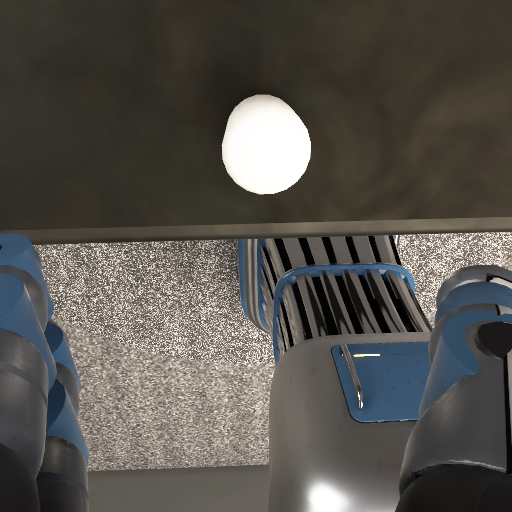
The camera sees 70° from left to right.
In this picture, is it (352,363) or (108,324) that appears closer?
(352,363)

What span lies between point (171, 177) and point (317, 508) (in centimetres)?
35.4

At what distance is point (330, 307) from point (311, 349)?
6.04 inches

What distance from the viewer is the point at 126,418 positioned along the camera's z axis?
1.62 metres

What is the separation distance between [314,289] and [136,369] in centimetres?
104.9

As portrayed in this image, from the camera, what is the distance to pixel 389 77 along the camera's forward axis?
204mm

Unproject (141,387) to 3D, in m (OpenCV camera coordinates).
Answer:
(-0.482, 0.553, 1.523)

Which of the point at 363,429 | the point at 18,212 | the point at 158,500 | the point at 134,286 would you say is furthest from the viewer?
the point at 158,500

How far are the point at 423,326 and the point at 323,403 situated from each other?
285 mm

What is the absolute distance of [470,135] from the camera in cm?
22.1

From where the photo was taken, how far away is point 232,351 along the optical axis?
1.44 m

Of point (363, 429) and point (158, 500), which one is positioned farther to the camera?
point (158, 500)

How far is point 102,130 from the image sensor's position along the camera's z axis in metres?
0.21

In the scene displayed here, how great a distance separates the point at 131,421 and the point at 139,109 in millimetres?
1714

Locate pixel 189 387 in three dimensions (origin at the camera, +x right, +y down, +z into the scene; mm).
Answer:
(-281, 556, 1531)

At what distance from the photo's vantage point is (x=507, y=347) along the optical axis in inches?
2.84

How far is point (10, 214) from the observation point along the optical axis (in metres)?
0.24

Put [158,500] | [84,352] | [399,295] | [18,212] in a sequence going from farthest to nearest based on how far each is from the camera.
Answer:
[158,500], [84,352], [399,295], [18,212]

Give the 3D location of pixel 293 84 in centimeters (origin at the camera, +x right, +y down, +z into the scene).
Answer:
(2.1, -9.7, 20.5)

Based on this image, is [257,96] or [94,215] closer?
[257,96]

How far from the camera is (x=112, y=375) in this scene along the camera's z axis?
1.49 meters

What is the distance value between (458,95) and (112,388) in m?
1.63

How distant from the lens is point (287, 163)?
0.17m
